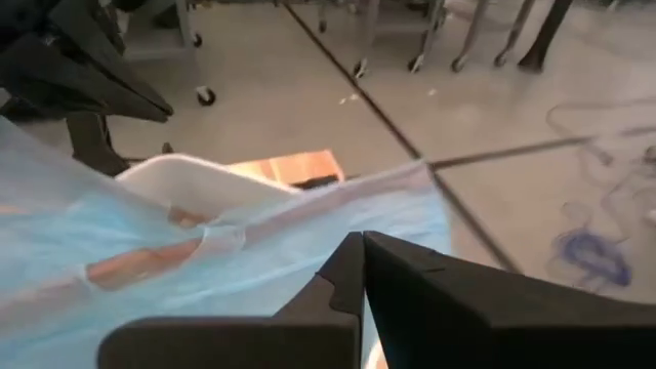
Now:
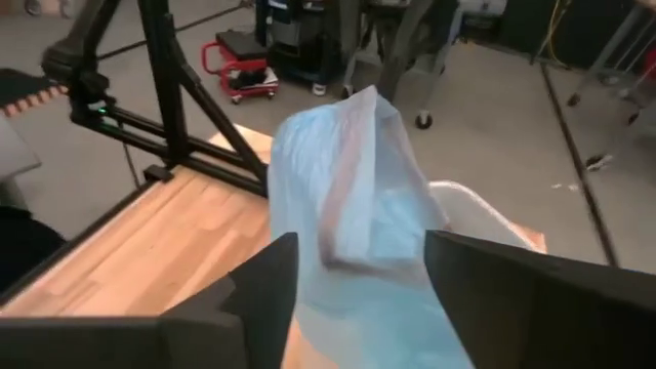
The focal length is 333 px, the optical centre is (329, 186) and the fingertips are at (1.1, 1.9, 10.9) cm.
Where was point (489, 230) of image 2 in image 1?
[232, 188]
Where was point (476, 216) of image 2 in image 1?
[210, 180]
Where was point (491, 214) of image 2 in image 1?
[224, 172]
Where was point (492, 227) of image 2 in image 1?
[233, 184]
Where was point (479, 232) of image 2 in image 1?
[224, 194]
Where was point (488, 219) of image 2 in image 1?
[225, 178]
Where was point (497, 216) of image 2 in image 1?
[233, 172]
